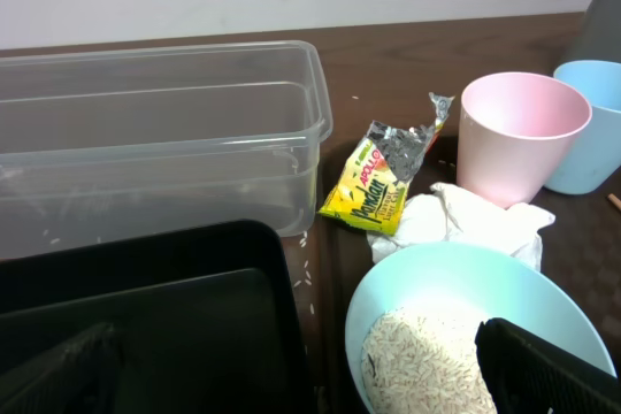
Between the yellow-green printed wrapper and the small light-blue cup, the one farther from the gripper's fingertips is the small light-blue cup.
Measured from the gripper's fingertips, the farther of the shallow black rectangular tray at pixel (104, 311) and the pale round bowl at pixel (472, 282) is the shallow black rectangular tray.
